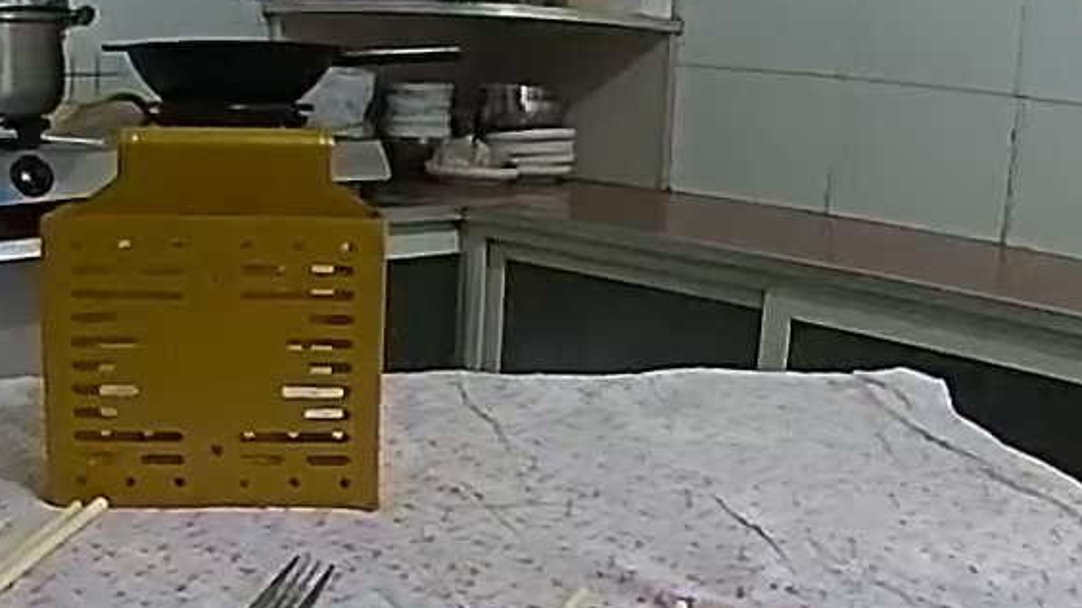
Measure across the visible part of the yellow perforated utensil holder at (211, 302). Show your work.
Real span ≈ 15.0 cm
Opposite edges: (42, 315), (382, 318)
Apparent span = √((382 - 42)² + (318 - 315)²) = 340 px
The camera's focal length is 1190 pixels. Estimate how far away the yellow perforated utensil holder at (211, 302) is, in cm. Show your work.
Distance = focal length × real span / apparent span = 1190 × 15.0 / 340 = 52.5 cm
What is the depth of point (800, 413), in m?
0.708
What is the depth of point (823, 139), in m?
1.936
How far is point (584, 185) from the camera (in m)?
2.133
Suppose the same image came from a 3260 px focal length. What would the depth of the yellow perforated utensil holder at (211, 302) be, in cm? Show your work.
Distance = focal length × real span / apparent span = 3260 × 15.0 / 340 = 143.8 cm
